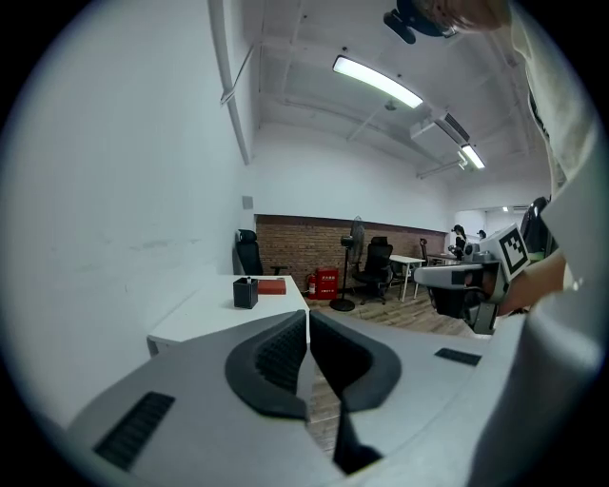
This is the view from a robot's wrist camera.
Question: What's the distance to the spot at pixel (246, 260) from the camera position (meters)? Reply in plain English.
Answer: 1.64 metres.

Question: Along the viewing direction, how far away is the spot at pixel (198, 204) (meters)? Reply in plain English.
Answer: 0.71 metres.

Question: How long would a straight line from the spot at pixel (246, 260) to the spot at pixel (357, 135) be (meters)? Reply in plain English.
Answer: I'd say 3.04 metres.

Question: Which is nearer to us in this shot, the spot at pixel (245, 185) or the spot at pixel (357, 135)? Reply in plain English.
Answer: The closer one is the spot at pixel (245, 185).

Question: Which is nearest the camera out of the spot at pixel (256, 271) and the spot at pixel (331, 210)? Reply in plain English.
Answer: The spot at pixel (256, 271).

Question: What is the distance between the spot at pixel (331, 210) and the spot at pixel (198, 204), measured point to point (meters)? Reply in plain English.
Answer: Close to 2.09 metres.

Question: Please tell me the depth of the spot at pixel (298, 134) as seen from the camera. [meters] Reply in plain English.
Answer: About 2.27 metres from the camera.

